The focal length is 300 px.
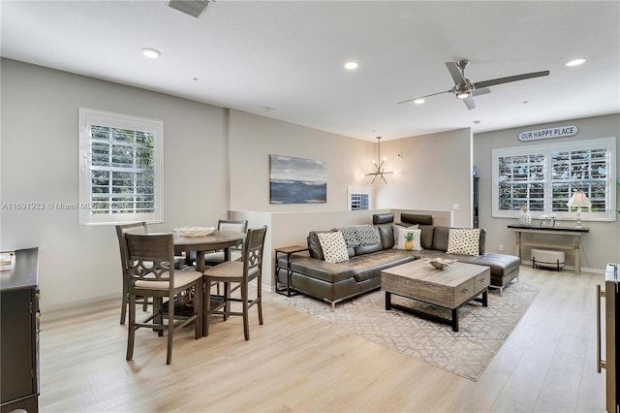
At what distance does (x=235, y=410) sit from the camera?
6.23 ft

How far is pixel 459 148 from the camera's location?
20.8 ft

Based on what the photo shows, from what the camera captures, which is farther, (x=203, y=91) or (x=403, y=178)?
(x=403, y=178)

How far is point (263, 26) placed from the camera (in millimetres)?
2564

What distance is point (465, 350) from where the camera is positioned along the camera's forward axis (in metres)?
2.66

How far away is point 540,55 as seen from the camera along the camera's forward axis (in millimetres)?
3082

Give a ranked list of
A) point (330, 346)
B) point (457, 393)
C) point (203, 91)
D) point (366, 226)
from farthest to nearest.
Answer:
point (366, 226)
point (203, 91)
point (330, 346)
point (457, 393)

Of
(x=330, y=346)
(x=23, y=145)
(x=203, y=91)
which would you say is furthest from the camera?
(x=203, y=91)

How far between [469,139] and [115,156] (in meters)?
6.36

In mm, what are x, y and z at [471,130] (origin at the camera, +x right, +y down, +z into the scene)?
(3399, -1603, 6277)

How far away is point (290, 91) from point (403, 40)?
5.97 feet

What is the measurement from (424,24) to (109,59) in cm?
318

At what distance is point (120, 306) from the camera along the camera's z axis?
3646mm

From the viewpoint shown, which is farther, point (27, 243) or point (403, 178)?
point (403, 178)

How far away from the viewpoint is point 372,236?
207 inches

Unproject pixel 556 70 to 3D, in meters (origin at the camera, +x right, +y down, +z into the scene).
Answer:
(2.85, -1.57, 3.44)

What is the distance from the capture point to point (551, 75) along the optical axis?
357 cm

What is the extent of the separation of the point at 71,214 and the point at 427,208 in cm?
651

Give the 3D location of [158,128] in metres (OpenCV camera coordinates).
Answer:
(-2.19, -1.13, 4.30)

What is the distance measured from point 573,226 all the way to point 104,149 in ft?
26.3

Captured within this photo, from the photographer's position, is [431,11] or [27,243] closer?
[431,11]

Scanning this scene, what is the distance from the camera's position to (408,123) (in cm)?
591

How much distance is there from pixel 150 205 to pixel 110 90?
1.57 meters
